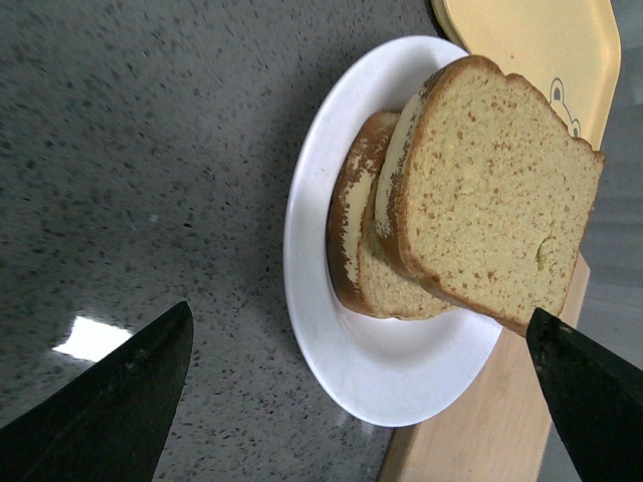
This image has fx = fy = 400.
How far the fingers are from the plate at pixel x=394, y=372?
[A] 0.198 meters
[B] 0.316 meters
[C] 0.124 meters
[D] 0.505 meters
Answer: [C]
